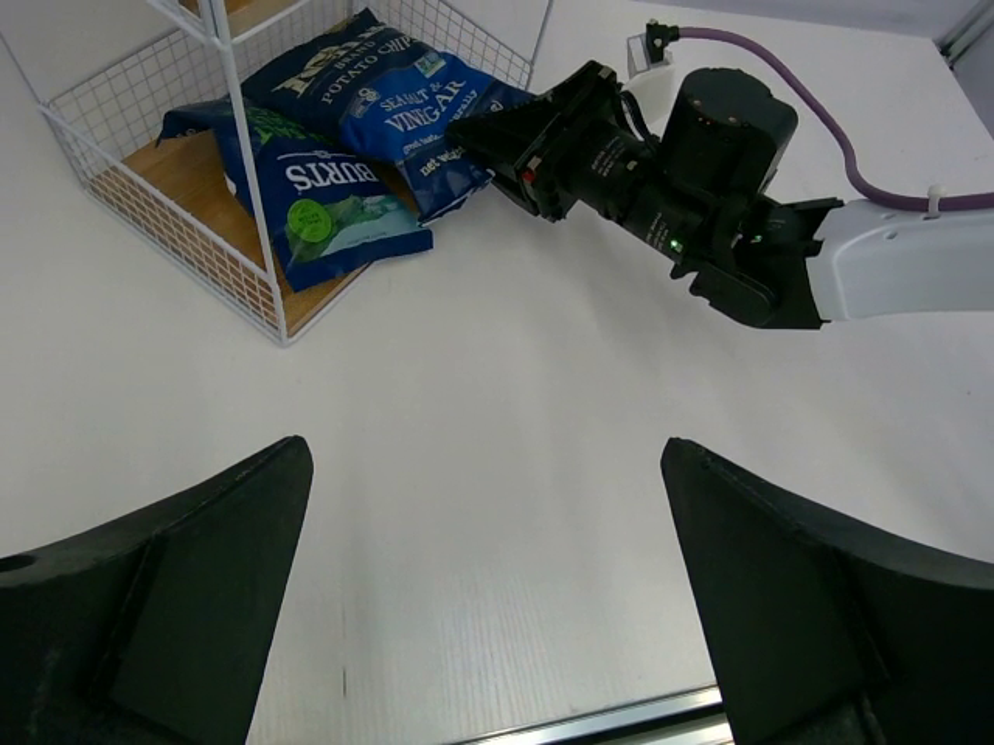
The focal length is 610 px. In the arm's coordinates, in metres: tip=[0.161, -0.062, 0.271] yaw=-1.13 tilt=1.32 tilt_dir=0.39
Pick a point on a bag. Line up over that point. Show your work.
Bag: at (367, 86)
Where the gripper would land: (406, 585)
Error right in the image ≈ -0.063 m
Error up in the image ≈ 0.348 m
Image right, in the arm's axes = (cos(yaw), sin(yaw)) = (cos(-1.13), sin(-1.13)) = (0.427, -0.904)
Image up, in the arm's axes = (-sin(yaw), cos(yaw)) = (0.904, 0.427)
Move = error right × image right + error up × image up = -0.063 × (0.427, -0.904) + 0.348 × (0.904, 0.427) = (0.288, 0.206) m
New position = tip + move = (0.161, -0.062) + (0.288, 0.206) = (0.449, 0.144) m
Length of the move = √(0.288² + 0.206²) = 0.354 m
Lined up before moving (within 0.02 m)? 0.354 ≥ 0.02, so no
